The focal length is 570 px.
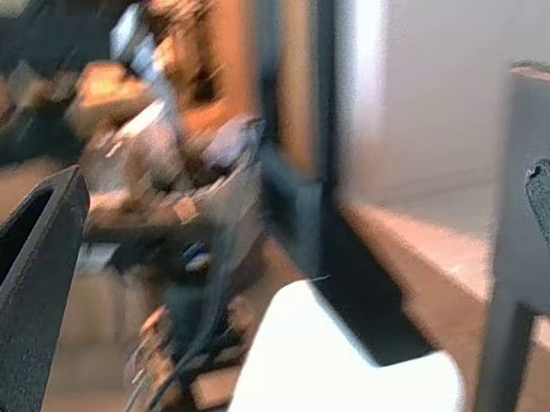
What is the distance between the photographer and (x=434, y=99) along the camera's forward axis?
2.15m

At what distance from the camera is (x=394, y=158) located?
2.18 m

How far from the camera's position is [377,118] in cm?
208.7

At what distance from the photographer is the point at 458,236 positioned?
1893mm

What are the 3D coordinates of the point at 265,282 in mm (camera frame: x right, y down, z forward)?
(-27, 226, 1693)

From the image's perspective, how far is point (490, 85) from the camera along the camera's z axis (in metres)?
2.22

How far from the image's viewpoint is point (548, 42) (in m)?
2.26

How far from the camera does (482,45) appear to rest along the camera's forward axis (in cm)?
214.7

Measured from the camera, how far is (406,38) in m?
2.03

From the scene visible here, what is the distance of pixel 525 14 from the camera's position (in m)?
2.17

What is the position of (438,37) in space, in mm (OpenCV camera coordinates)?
(598, -615, 2072)

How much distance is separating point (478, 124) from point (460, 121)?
93mm

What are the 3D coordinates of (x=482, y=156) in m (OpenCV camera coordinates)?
(0.849, -0.202, 2.325)
